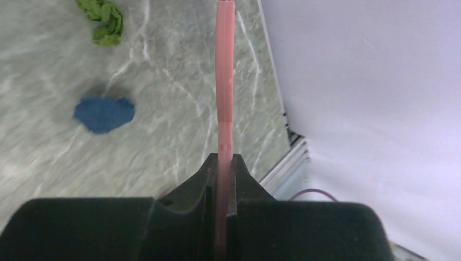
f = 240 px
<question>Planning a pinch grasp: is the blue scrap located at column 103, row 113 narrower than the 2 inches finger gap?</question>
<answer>Yes</answer>
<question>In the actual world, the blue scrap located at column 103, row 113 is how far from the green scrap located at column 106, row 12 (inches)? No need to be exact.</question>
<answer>4 inches</answer>
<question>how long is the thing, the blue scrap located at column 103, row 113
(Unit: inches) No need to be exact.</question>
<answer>2 inches</answer>
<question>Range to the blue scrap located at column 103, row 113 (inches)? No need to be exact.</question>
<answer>9 inches</answer>
